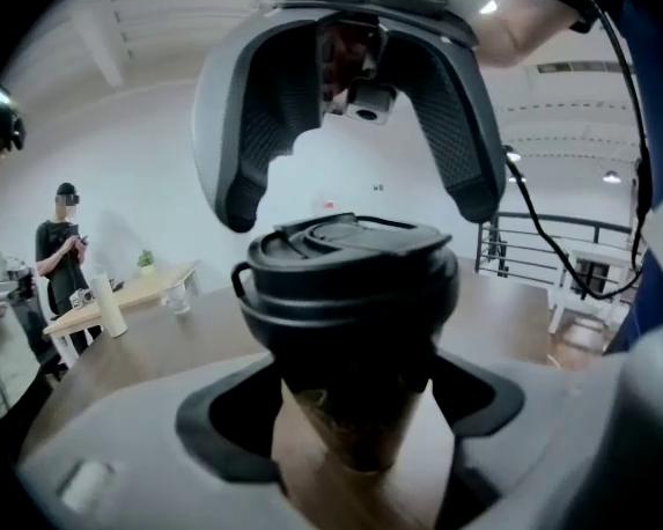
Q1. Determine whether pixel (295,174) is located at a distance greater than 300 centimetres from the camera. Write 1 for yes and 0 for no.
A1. 0

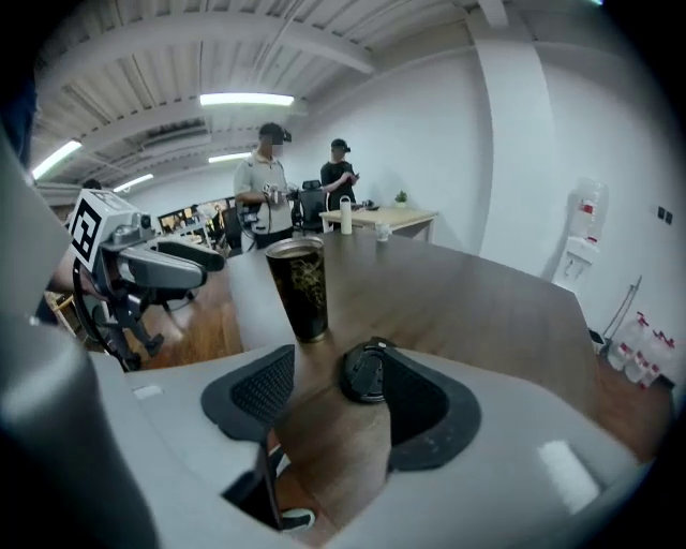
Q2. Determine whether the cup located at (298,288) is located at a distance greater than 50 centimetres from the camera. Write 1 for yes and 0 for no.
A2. 0

